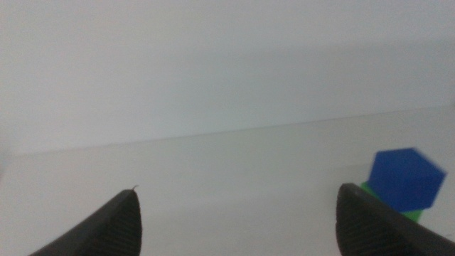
Find the left/right offset of the blue cube at x=407, y=178 relative to the tips of the gripper. Reply in plain English. Measured left/right from the fingertips, the blue cube at x=407, y=178 sits 18.6 cm to the right.
